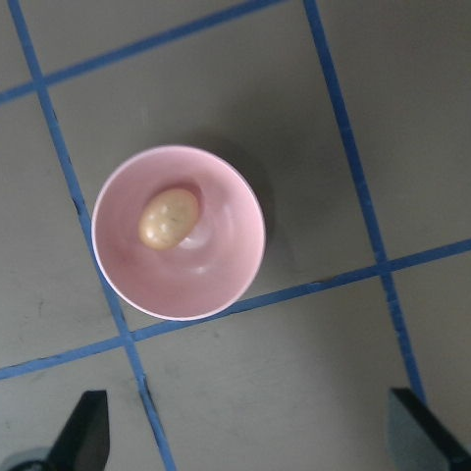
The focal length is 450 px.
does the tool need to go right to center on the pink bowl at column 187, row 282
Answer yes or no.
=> No
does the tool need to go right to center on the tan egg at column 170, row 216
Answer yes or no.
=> No
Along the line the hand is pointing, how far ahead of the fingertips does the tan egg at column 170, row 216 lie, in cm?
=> 22.5 centimeters
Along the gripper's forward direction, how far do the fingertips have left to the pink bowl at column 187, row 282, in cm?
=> 22.8 centimeters
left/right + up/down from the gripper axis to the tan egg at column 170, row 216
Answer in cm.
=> 4.5 centimeters left, 5.1 centimeters up
